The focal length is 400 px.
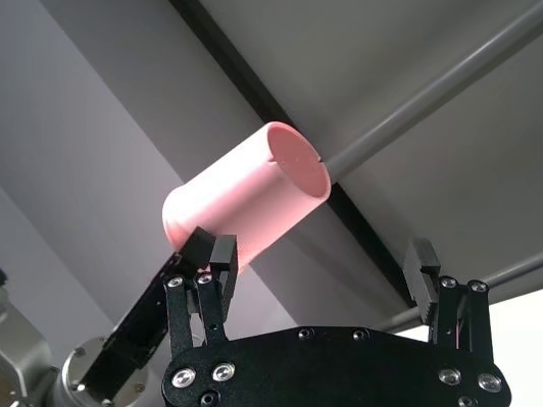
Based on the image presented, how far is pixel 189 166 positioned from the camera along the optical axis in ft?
2.557

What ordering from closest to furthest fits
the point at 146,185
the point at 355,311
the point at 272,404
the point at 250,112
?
the point at 272,404
the point at 146,185
the point at 355,311
the point at 250,112

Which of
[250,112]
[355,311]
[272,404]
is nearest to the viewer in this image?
[272,404]

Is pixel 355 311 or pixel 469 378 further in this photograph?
pixel 355 311

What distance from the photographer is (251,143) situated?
21.3 cm

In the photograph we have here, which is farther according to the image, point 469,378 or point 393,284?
point 393,284

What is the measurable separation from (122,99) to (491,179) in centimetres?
75.4

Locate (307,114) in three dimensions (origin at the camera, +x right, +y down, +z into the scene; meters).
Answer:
(0.089, -0.215, 0.970)

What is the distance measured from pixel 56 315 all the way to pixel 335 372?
106.3 cm

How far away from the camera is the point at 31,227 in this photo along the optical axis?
3.453 feet

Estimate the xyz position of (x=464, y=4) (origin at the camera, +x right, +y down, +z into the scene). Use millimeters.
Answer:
(363, -374, 725)

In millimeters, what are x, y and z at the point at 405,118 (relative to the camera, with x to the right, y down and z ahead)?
(223, -141, 654)

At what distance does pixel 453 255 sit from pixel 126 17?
0.914 m

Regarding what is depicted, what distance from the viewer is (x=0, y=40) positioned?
2.717ft

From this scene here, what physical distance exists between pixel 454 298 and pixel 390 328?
77.0 centimetres

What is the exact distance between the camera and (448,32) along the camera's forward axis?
755 millimetres

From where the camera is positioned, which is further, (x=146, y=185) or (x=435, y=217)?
(x=435, y=217)

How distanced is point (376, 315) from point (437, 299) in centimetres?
85.3

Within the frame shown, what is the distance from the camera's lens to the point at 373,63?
0.844 meters

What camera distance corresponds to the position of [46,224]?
39.90 inches

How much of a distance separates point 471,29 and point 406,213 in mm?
417

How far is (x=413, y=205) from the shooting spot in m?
0.926

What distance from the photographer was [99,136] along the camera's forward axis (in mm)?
802
